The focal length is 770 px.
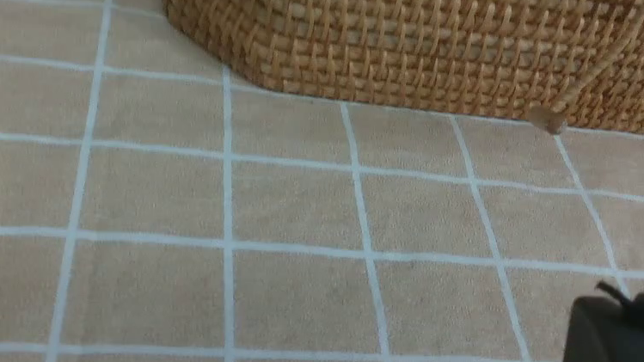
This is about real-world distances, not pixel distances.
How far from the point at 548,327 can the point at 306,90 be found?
0.13 metres

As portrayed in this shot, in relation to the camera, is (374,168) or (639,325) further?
(374,168)

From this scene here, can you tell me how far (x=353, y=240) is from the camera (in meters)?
0.27

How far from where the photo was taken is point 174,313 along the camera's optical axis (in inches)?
9.21

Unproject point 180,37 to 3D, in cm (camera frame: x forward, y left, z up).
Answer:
(32.6, 6.0, 6.1)

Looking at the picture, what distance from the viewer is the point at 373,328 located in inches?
9.82

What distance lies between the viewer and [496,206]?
30.5 centimetres

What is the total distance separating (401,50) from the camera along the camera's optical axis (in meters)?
0.29

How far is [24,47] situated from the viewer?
298 mm

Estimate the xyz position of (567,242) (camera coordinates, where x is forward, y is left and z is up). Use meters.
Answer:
(0.301, -0.095, -0.024)

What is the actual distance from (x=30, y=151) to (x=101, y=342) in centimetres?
7.8

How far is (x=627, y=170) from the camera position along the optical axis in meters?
0.34

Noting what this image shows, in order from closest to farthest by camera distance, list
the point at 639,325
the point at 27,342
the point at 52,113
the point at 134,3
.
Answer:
the point at 639,325 → the point at 27,342 → the point at 52,113 → the point at 134,3

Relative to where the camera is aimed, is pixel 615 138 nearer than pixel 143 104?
No

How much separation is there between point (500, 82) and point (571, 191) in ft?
0.18

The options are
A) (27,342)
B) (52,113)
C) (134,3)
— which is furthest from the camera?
(134,3)

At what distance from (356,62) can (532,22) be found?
6.7 cm

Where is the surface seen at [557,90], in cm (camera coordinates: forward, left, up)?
(31.8, -9.6, 3.7)

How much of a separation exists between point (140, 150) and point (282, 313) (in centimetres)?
8.1

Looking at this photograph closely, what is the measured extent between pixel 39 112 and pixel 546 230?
0.19 metres

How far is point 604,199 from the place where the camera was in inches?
12.81

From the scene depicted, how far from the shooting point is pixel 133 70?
0.999ft

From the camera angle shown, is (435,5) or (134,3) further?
(134,3)
